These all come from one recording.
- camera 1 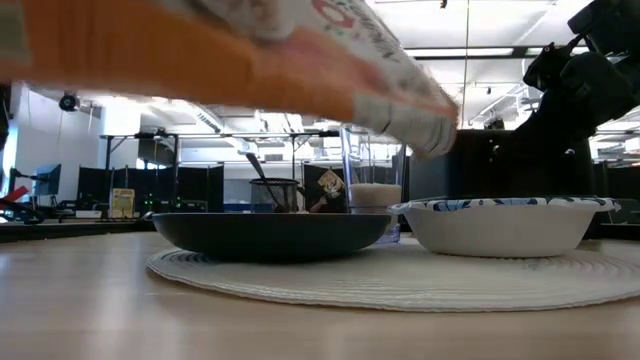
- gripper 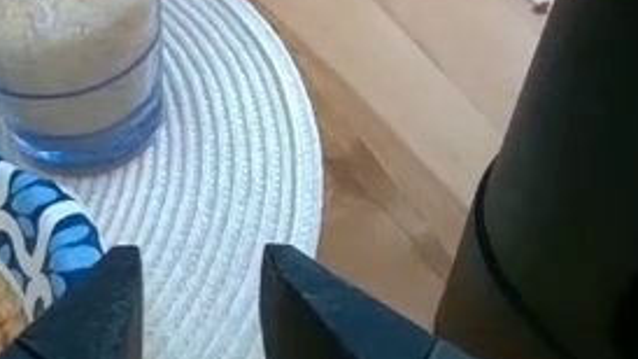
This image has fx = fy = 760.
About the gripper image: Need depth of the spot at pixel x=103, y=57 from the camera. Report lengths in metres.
0.230 metres
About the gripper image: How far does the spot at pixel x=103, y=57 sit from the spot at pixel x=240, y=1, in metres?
0.117 metres
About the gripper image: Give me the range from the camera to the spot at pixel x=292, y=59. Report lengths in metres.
0.313 metres
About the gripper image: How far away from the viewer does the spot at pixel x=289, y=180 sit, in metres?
0.270 metres
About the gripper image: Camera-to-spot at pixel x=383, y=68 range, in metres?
0.311 metres
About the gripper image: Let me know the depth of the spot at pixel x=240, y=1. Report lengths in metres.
0.335 metres
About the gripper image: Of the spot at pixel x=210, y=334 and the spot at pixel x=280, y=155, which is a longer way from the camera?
The spot at pixel x=280, y=155
